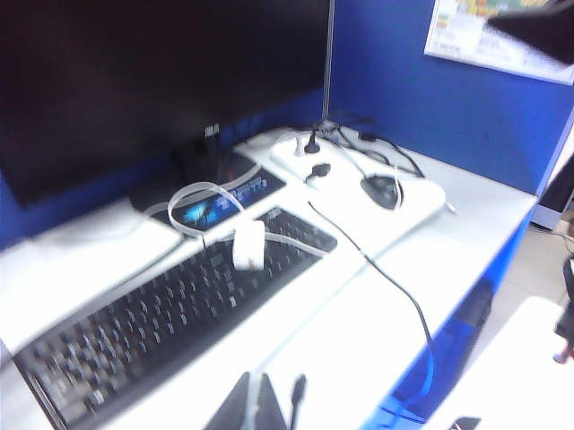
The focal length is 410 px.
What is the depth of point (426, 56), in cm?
92.0
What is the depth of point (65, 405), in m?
0.436
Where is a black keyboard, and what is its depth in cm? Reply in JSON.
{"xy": [100, 360], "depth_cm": 48.0}
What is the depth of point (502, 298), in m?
1.701
